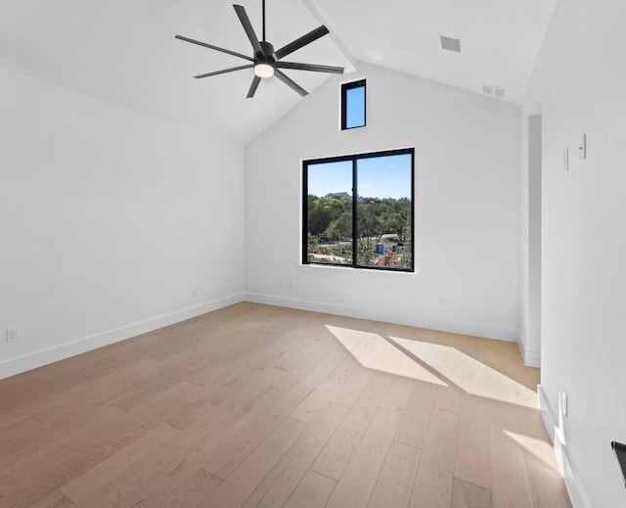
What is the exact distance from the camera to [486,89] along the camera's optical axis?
137 inches

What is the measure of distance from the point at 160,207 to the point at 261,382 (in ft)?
8.99

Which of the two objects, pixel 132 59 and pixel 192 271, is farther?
pixel 192 271

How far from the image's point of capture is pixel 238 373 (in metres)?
2.99

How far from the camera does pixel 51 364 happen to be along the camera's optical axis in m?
3.16

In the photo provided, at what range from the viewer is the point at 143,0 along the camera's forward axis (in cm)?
270

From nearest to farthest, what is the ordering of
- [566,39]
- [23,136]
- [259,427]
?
[566,39] → [259,427] → [23,136]

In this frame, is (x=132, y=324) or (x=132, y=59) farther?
(x=132, y=324)

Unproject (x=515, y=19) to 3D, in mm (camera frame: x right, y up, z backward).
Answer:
(1373, 1588, -2180)

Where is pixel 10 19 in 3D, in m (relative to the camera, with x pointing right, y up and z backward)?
(-2.31, 1.79, -2.46)

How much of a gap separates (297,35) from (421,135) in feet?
6.23

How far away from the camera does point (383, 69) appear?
14.2ft

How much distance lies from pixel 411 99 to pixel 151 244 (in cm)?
385

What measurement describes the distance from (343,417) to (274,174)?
402cm

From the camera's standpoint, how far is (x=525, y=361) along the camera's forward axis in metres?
3.15

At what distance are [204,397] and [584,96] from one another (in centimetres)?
298

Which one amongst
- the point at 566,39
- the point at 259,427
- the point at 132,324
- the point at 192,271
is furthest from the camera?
the point at 192,271

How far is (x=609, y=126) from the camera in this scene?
3.79 feet

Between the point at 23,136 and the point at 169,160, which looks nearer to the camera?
the point at 23,136

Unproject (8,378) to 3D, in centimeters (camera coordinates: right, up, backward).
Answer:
(-272, -111, -288)

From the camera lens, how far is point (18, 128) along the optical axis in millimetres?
2916

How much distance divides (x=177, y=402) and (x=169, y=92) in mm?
3384

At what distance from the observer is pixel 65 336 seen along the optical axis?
3314 mm
